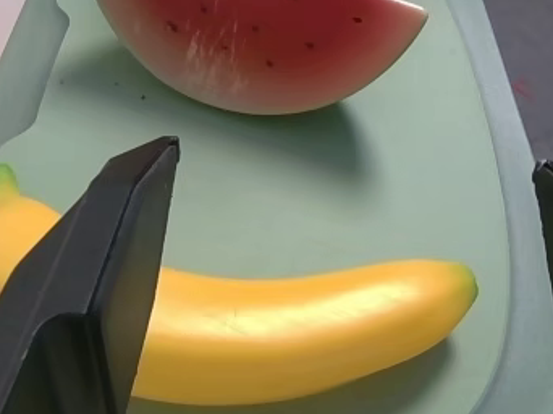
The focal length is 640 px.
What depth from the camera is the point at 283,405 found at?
7.89 inches

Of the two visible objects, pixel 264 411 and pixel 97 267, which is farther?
pixel 264 411

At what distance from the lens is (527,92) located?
4.647 feet

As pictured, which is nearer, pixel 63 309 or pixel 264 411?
pixel 63 309

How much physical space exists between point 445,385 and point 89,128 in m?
0.161

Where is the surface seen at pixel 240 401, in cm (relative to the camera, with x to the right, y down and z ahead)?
(-1.0, 5.3, 18.2)

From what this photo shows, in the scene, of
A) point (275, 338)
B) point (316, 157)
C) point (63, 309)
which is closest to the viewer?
point (63, 309)

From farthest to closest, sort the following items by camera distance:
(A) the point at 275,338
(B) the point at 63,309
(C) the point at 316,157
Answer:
(C) the point at 316,157, (A) the point at 275,338, (B) the point at 63,309

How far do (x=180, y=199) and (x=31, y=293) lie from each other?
0.156 metres

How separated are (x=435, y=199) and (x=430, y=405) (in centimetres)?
8.0

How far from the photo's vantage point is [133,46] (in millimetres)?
249

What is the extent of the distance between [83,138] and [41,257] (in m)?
0.170

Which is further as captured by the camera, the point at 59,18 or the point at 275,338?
the point at 59,18

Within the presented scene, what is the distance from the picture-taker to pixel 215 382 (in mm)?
177

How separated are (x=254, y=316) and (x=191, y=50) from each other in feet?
0.368

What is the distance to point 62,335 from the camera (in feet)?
0.270

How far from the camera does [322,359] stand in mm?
183

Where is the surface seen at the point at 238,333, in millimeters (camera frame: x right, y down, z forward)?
(-10, 34, 180)

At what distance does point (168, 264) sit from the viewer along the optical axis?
0.224m

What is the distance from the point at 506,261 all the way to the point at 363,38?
0.320 ft

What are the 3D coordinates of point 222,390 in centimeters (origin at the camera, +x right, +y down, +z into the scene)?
(-1.4, 4.9, 17.8)

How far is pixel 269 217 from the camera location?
9.40 inches

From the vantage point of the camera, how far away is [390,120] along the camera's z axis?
272 mm
